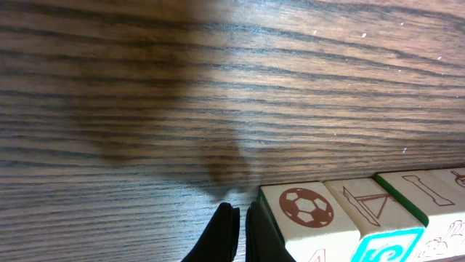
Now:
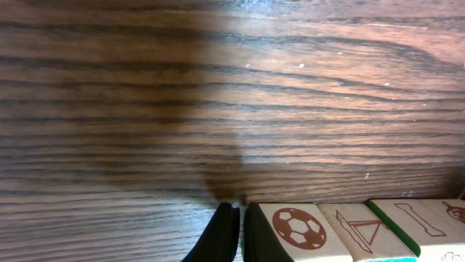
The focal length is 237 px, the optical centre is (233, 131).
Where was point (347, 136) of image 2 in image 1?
[393, 110]
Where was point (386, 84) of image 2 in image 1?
[439, 58]
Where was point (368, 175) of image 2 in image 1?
[405, 149]
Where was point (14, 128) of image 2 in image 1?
[82, 87]
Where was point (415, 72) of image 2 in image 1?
out of view
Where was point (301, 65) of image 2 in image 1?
[364, 35]
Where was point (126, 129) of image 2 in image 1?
[191, 92]
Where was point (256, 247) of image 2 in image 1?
on the gripper
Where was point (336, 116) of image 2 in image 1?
[387, 89]
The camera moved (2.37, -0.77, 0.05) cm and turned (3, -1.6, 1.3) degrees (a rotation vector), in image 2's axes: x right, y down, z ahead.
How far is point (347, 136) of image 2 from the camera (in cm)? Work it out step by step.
Same point in image 1: (393, 110)
Lens distortion: small
Corrected for the turn = (393, 110) rotated by (-3, 1.6, -1.3) degrees = (402, 118)
Parallax in x = 402 - 347 = 55 px
Pixels from centre = 402 - 233 = 169 px
Depth = (focal length * move right - pixels from centre * move ahead) / parallax = (237 * 2.37 - 169 * 0.05) / 55 = (561.69 - 8.45) / 55 = 553.24 / 55 = 10.1 cm
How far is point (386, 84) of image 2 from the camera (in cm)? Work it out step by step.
Same point in image 1: (439, 58)
Lens distortion: small
Corrected for the turn = (439, 58) rotated by (-3, 1.6, -1.3) degrees = (446, 65)
Parallax in x = 446 - 386 = 60 px
Pixels from centre = 446 - 233 = 213 px
Depth = (focal length * move right - pixels from centre * move ahead) / parallax = (237 * 2.37 - 213 * 0.05) / 60 = (561.69 - 10.65) / 60 = 551.04 / 60 = 9.2 cm
